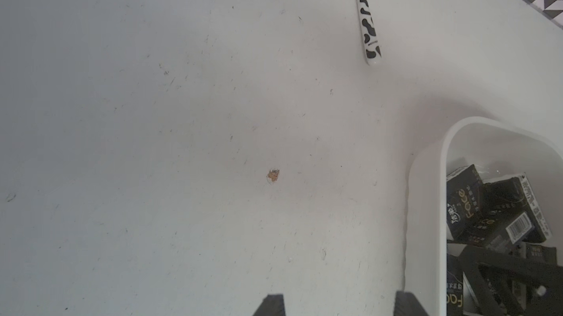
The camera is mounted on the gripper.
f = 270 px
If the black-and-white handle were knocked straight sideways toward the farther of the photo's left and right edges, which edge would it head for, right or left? left
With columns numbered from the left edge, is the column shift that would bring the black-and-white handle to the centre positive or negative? negative
